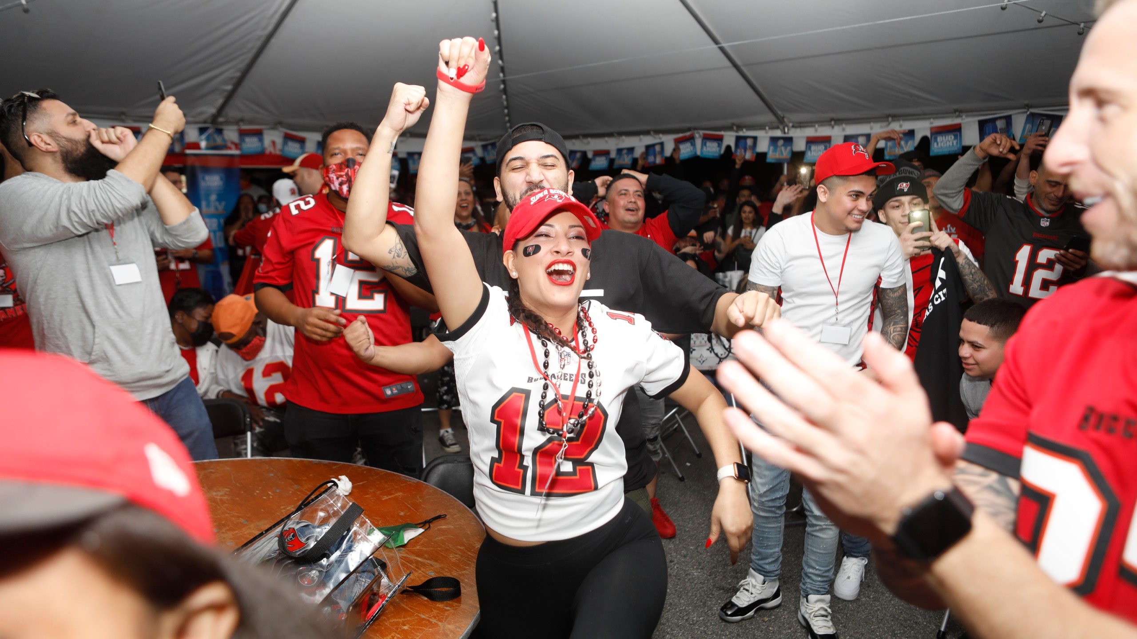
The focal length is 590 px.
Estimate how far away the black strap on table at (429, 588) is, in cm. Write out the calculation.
Edges: (404, 590), (461, 590)
Real size ≈ 15.4 cm
Size in pixels = 461 − 404 = 57 px
Distance = focal length × real size ÷ size in pixels = 590 × 15.4 ÷ 57 = 159.4 cm
